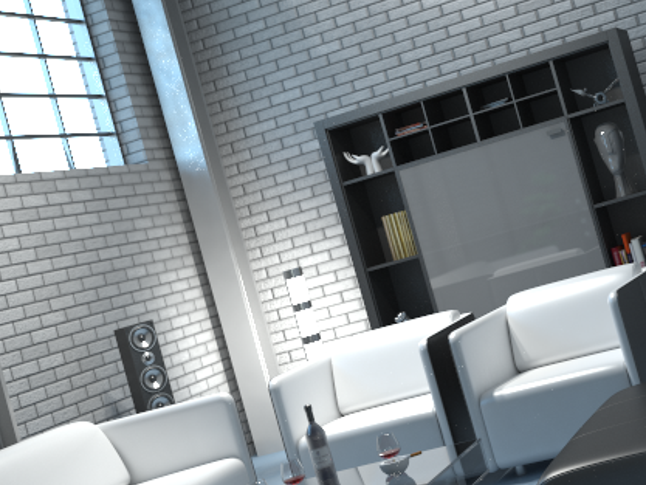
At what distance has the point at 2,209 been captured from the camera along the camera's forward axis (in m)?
7.42

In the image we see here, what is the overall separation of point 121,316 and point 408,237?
5.69 feet

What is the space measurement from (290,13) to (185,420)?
3591 millimetres

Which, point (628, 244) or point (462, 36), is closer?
point (628, 244)

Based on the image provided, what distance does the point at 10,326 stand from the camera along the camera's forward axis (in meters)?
7.24

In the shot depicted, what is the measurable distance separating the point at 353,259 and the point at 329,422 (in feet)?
6.59

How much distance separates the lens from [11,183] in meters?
7.55

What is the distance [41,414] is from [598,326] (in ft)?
9.72

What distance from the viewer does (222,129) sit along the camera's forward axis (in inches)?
364

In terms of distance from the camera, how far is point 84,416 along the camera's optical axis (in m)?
7.62

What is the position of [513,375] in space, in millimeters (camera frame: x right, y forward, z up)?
(864, 6212, -604)

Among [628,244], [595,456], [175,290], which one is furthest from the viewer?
[175,290]

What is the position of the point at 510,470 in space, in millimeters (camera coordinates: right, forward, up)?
(816, 5977, -989)

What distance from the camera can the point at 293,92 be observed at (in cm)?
904

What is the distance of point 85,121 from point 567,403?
14.0 ft

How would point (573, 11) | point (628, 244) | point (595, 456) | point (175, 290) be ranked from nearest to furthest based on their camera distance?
point (595, 456)
point (628, 244)
point (573, 11)
point (175, 290)

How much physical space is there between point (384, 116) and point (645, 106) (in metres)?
1.56

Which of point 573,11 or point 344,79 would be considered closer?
point 573,11

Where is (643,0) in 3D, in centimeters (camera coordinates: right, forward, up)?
(194, 812, 146)

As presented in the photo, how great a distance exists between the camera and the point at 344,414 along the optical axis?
21.7 feet

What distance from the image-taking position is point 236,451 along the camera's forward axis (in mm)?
6179

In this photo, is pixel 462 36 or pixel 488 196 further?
pixel 462 36

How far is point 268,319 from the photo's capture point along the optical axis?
9260 millimetres
